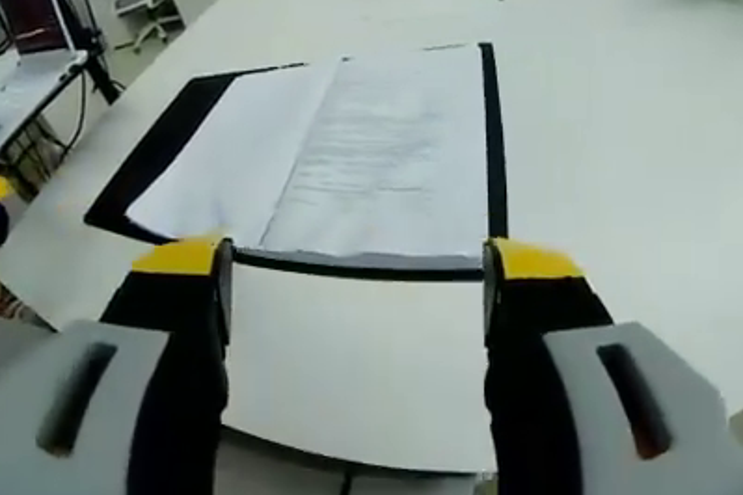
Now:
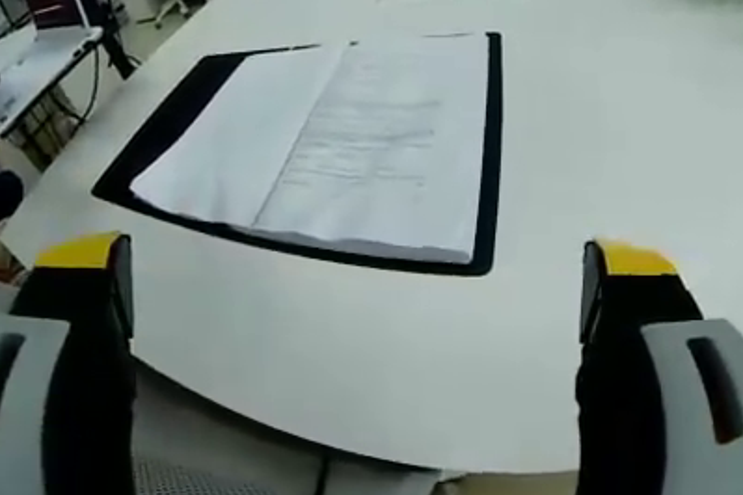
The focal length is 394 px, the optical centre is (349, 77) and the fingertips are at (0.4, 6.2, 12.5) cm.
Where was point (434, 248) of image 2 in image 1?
[451, 256]
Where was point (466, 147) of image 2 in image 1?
[470, 157]
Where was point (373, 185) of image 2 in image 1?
[381, 199]
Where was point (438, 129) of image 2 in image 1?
[440, 140]
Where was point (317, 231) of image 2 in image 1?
[327, 248]
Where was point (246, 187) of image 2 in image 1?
[248, 207]
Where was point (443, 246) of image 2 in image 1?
[460, 254]
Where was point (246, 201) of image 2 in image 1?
[250, 222]
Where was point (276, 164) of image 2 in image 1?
[278, 183]
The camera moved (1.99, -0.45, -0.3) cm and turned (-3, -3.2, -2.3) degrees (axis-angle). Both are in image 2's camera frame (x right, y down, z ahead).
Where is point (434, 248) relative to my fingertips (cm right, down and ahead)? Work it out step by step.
Match in image 1: (451, 256)
Lens distortion: noticeable, but triangulation still works here
With the camera's turn undone = (451, 256) rotated by (3, 3.2, 2.3) degrees = (465, 239)
Parallax in x = 465 - 434 = 31 px
Pixels from centre = 465 - 349 = 116 px
Depth = (focal length × move right - pixels from centre × move ahead) / parallax = (394 × 1.99 - 116 × (-0.3)) / 31 = (784.06 - (-34.8)) / 31 = 818.86 / 31 = 26.4 cm
Right of the camera ≈ 6.2 cm
Down from the camera ≈ 12.5 cm
From the fingertips = (right, down, depth) - fingertips = (6.2, 12.5, 26.4) - (0.4, 6.2, 12.5) = (5.8, 6.3, 13.9) cm
Between the fingers? no
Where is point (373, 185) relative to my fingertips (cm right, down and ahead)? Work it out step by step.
Match in image 1: (381, 199)
Lens distortion: small
With the camera's turn undone = (381, 199) rotated by (3, 3.2, 2.3) degrees = (398, 179)
Parallax in x = 398 - 373 = 25 px
Pixels from centre = 398 - 349 = 49 px
Depth = (focal length × move right - pixels from centre × move ahead) / parallax = (394 × 1.99 - 49 × (-0.3)) / 25 = (784.06 - (-14.7)) / 25 = 798.76 / 25 = 32.0 cm
Right of the camera ≈ 2.0 cm
Down from the camera ≈ 9.0 cm
From the fingertips = (right, down, depth) - fingertips = (2.0, 9.0, 32.0) - (0.4, 6.2, 12.5) = (1.6, 2.8, 19.5) cm
Between the fingers? no
